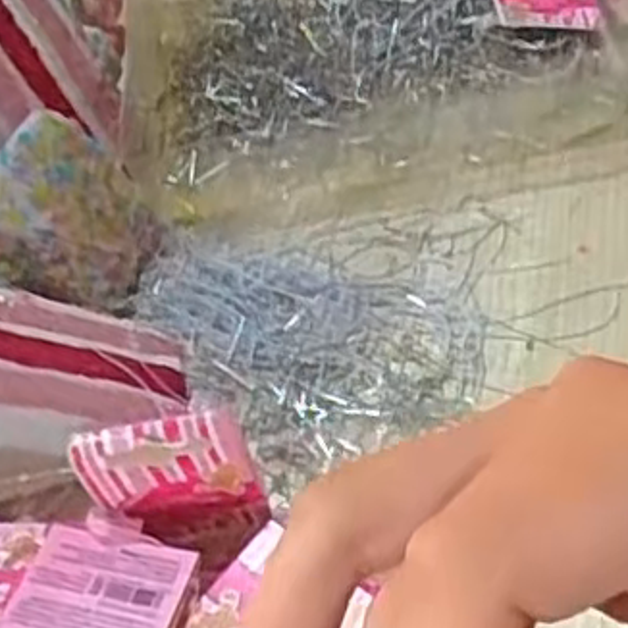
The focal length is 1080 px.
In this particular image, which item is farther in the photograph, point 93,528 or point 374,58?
point 374,58

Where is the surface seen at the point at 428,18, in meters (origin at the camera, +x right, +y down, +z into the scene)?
(0.049, -0.127, 0.456)

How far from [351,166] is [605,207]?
102mm

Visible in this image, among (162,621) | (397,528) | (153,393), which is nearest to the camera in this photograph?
(397,528)

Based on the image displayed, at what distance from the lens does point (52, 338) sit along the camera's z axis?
351 millimetres

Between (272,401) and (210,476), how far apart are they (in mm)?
59

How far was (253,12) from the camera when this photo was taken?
49.2 centimetres

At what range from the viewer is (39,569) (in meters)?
0.31

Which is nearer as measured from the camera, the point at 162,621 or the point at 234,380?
the point at 162,621

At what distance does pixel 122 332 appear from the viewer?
1.216 ft

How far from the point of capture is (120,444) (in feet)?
0.97

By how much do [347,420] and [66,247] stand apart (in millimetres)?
113

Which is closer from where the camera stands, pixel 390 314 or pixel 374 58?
pixel 390 314

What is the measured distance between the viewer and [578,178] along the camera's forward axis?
0.40 m

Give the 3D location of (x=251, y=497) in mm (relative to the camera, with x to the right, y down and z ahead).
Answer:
(-18, 53, 322)

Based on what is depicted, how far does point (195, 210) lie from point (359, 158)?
68 millimetres

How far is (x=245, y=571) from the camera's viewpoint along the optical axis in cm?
30.5

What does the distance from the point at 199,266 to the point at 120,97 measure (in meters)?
0.08

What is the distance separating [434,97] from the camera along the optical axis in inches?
17.24

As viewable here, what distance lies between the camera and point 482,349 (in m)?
0.36

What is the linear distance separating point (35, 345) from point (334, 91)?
0.574 feet

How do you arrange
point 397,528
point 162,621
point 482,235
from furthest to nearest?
point 482,235
point 162,621
point 397,528

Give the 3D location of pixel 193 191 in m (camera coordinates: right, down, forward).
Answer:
(-0.047, -0.048, 0.428)
